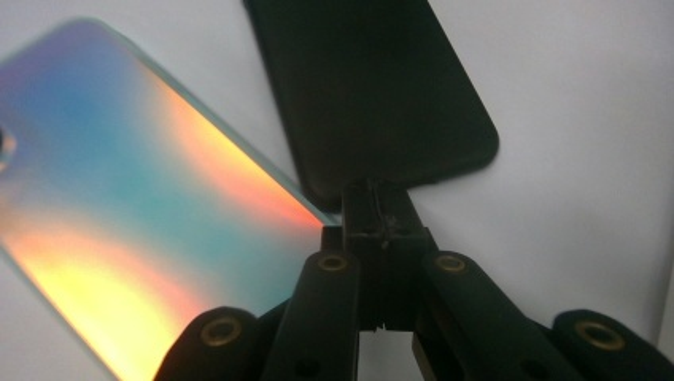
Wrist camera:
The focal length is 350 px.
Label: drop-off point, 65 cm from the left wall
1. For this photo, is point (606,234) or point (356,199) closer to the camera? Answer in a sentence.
Point (606,234) and point (356,199) differ in depth, and the closer of them is point (356,199).
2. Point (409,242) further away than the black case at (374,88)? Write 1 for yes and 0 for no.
0
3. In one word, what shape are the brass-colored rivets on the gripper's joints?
Round
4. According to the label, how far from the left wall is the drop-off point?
65 cm
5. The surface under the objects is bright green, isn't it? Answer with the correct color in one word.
White
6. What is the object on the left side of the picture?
It looks like a phone or phone case with a shiny, multicolored back.
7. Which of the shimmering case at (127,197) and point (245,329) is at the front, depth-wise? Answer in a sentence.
Between the shimmering case at (127,197) and point (245,329), the one more in the foreground is point (245,329).
